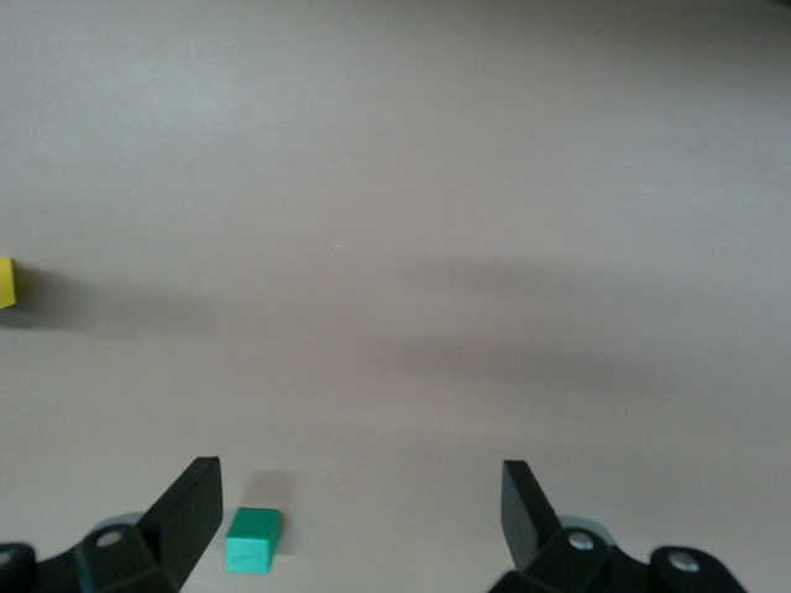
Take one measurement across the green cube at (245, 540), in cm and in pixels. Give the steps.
True size ≈ 5.7 cm
Edges: (225, 540), (277, 540)
Size in the image = 277 - 225 = 52 px
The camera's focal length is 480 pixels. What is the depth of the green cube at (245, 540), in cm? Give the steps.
Depth = focal length * true size / size in the image = 480 * 5.7 / 52 = 52.6 cm
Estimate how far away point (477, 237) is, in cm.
49.4
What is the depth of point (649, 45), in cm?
45.2
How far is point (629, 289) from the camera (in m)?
0.513
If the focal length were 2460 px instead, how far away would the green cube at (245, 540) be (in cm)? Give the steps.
Depth = focal length * true size / size in the image = 2460 * 5.7 / 52 = 269.7 cm
